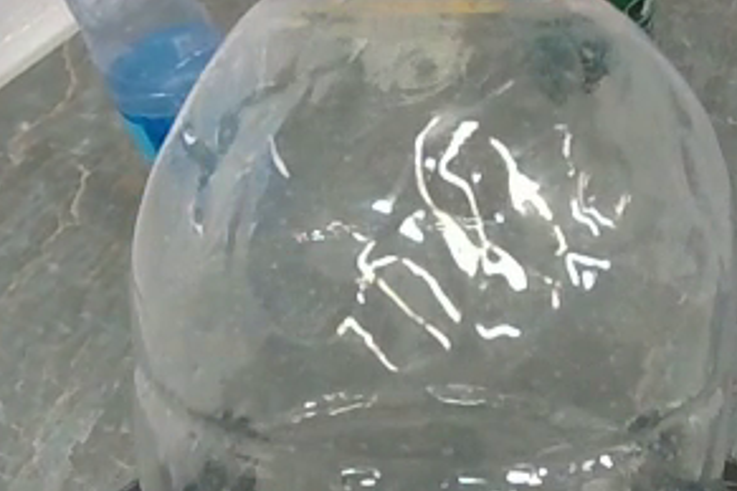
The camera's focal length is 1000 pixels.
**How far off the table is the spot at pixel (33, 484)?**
0.0 cm.

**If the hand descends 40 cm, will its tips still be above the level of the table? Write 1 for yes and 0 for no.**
0.

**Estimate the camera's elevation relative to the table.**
43.7 cm.

